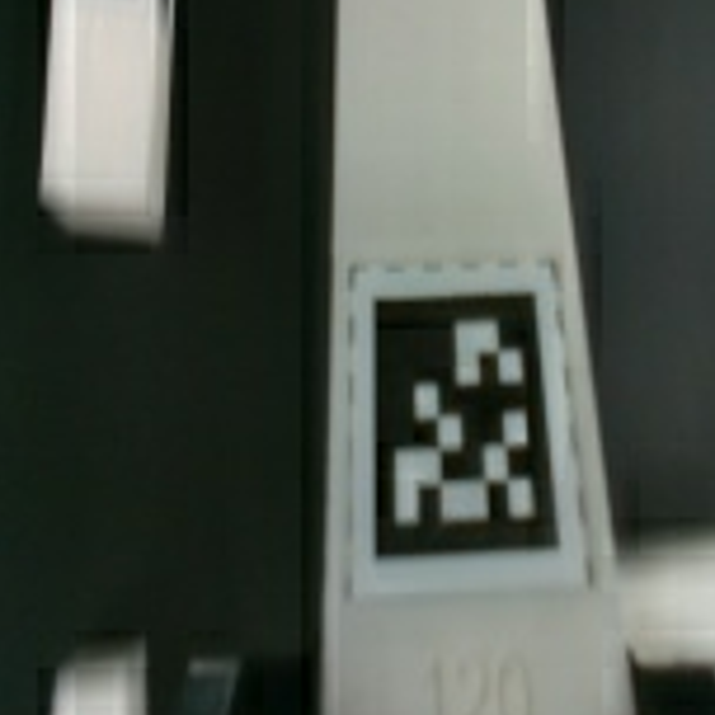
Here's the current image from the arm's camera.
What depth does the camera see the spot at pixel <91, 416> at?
26.1 centimetres.
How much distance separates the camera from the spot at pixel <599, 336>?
27.7 centimetres.
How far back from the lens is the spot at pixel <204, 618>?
26.1 centimetres.
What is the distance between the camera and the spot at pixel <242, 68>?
27.1 centimetres.
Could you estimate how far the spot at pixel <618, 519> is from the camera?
27.4 centimetres.
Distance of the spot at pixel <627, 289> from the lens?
27.9 centimetres.
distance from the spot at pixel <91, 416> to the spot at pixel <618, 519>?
19.0 centimetres.
